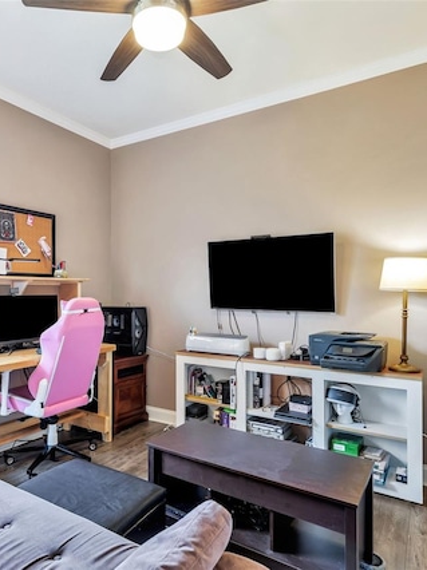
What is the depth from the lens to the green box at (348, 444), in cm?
253.3
